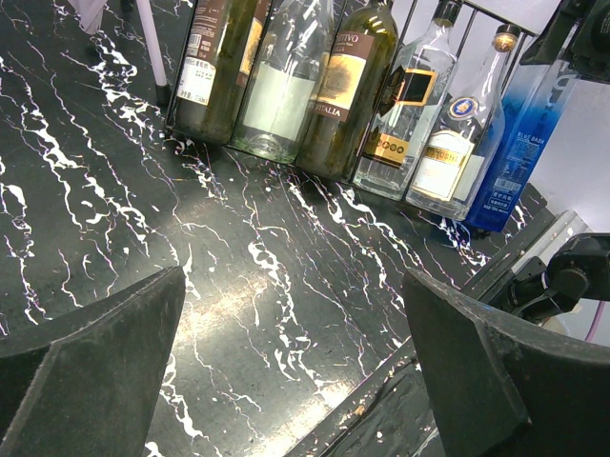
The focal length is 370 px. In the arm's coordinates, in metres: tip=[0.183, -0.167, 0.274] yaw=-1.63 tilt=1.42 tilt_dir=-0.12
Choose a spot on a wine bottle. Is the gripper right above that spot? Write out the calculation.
Wine bottle: at (365, 45)
Spot straight below the gripper: (197, 378)
Gap right in the image ≈ 0.119 m
Gap up in the image ≈ 0.347 m
Image right, in the arm's axes = (cos(yaw), sin(yaw)) = (cos(-1.63), sin(-1.63)) = (-0.059, -0.998)
Image up, in the arm's axes = (-sin(yaw), cos(yaw)) = (0.998, -0.059)
Move = gap right × image right + gap up × image up = 0.119 × (-0.059, -0.998) + 0.347 × (0.998, -0.059) = (0.339, -0.139) m
New position = tip + move = (0.183, -0.167) + (0.339, -0.139) = (0.522, -0.306) m
Length of the move = √(0.339² + (-0.139)²) = 0.366 m
Lined up (within 0.02 m)? 0.366 ≥ 0.02, so no
